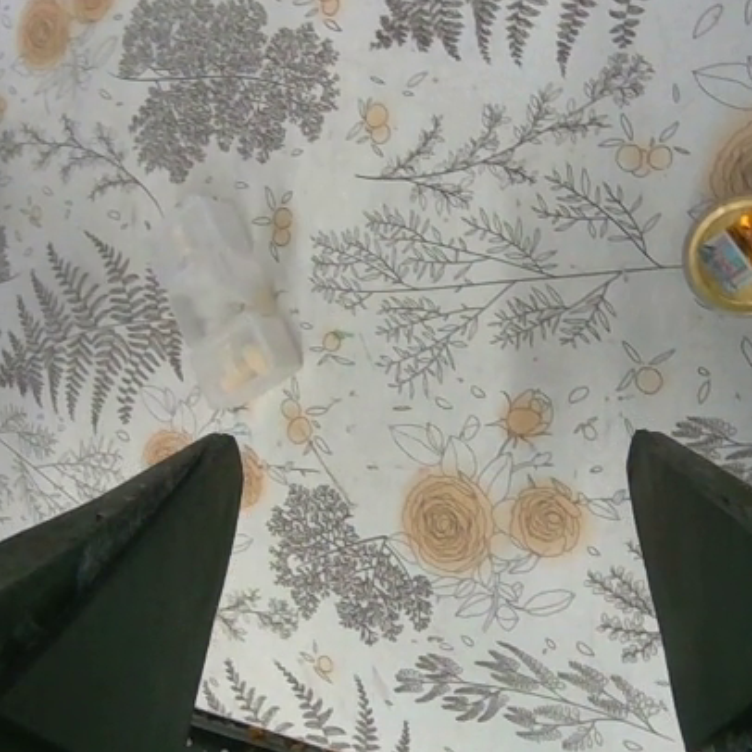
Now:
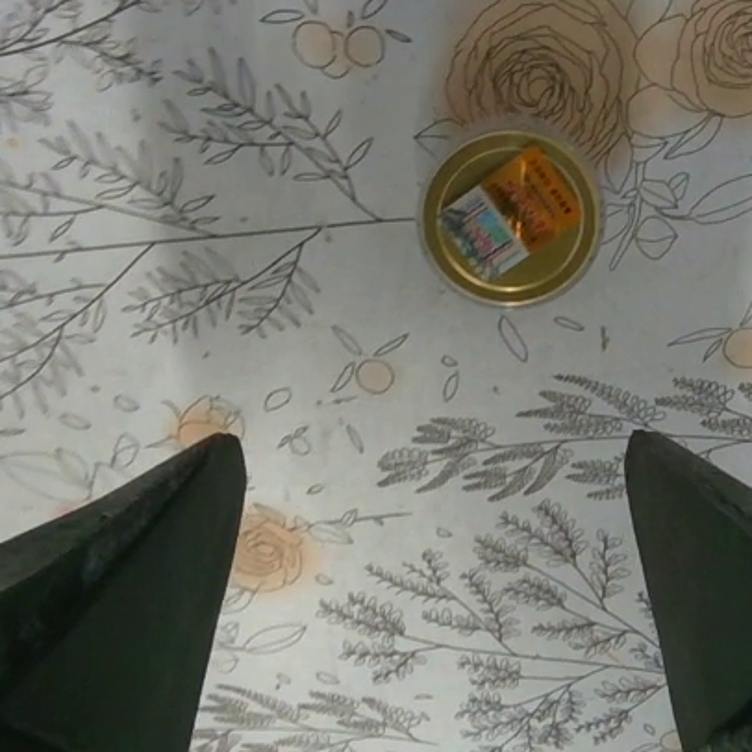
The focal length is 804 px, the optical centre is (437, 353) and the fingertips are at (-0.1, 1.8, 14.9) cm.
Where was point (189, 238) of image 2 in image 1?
[537, 278]
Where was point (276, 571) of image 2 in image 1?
[559, 538]
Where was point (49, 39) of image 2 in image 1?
[478, 162]
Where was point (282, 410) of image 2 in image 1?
[580, 403]
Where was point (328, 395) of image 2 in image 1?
[614, 393]
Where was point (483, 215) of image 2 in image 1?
[726, 249]
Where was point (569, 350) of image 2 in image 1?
out of view
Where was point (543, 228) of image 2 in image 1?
out of view
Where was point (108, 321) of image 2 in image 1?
[478, 332]
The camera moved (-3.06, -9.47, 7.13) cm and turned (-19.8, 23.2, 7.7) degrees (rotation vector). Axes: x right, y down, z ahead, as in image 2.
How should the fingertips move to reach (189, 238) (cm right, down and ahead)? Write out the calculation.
Match in image 1: (537, 278)
Lens distortion: small
Without the rotation = (537, 278) rotated by (19.8, -23.2, -7.7) degrees = (161, -27)
Parallax in y = -27 - 238 = -265 px
Pixels from centre = -27 - 353 = -380 px
Depth = (focal length × move down - pixels from centre × move ahead) / parallax = (804 × (-9.47) - (-380) × 7.13) / (-265) = (-7613.88 - (-2709.4)) / (-265) = -4904.48 / (-265) = 18.5 cm
Right of the camera = (x - centre x) × depth / focal length = (189 - 437) × 18.5 / 804 = -5.7 cm
Down from the camera = (y - centre y) × depth / focal length = (238 - 353) × 18.5 / 804 = -2.6 cm
From the fingertips = (right, down, depth) - fingertips = (-5.7, -2.6, 18.5) - (-0.1, 1.8, 14.9) = (-5.6, -4.4, 3.6) cm
Between the fingers? no
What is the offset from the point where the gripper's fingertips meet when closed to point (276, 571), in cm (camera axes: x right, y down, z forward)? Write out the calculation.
Match in image 1: (559, 538)
Lens distortion: small
Without the rotation = (559, 538) rotated by (19.8, -23.2, -7.7) degrees = (231, 259)
Parallax in y = 259 - 571 = -312 px
Pixels from centre = 259 - 353 = -94 px
Depth = (focal length × move down - pixels from centre × move ahead) / parallax = (804 × (-9.47) - (-94) × 7.13) / (-312) = (-7613.88 - (-670.22)) / (-312) = -6943.66 / (-312) = 22.3 cm
Right of the camera = (x - centre x) × depth / focal length = (276 - 437) × 22.3 / 804 = -4.5 cm
Down from the camera = (y - centre y) × depth / focal length = (571 - 353) × 22.3 / 804 = 6.0 cm
From the fingertips = (right, down, depth) - fingertips = (-4.5, 6.0, 22.3) - (-0.1, 1.8, 14.9) = (-4.4, 4.2, 7.4) cm
Between the fingers? no
